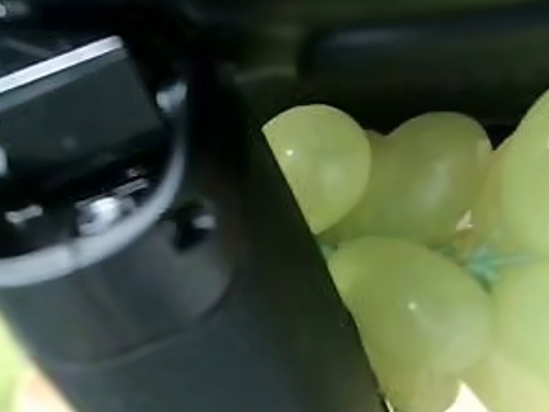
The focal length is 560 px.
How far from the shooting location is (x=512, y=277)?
0.086m

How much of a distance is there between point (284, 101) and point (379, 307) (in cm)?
3.3

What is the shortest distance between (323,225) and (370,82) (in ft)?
0.088

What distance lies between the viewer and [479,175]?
9.0cm

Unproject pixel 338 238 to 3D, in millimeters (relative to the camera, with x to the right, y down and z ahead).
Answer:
(11, 5, 94)

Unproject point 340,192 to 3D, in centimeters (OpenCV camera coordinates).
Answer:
(1.0, -0.2, 8.8)

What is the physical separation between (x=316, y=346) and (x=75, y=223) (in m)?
0.027

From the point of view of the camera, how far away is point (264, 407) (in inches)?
2.27

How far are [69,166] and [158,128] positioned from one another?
0.033ft

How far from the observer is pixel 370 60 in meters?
0.062

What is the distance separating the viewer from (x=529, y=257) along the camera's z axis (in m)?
0.085

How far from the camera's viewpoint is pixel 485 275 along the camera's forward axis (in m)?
0.089

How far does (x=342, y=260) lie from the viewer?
89mm

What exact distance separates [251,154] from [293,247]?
0.010 metres

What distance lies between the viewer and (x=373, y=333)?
0.084 meters

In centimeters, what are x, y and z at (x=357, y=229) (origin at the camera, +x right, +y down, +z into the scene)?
(1.4, 0.4, 9.4)

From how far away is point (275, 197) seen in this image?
2.28 inches
